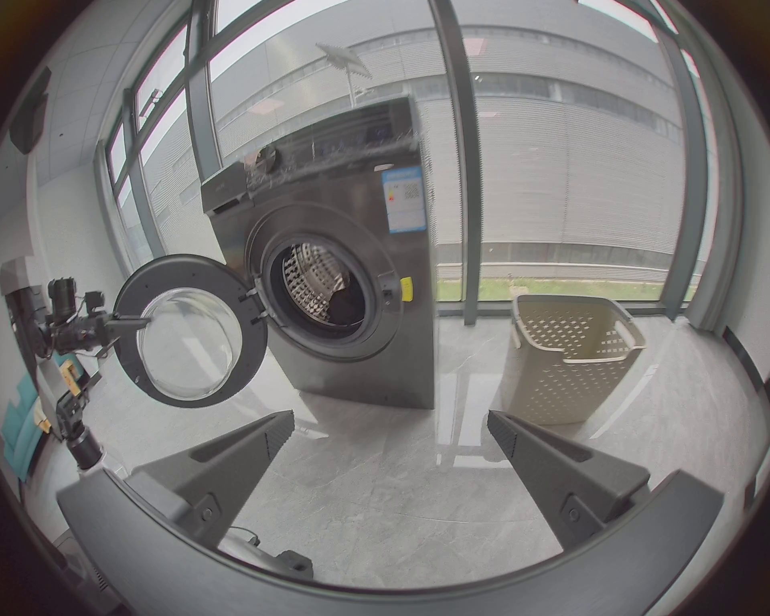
is the warning sticker located at (402, 185) over 0.03 m wide
Write 1 for yes and 0 for no. Answer: 1
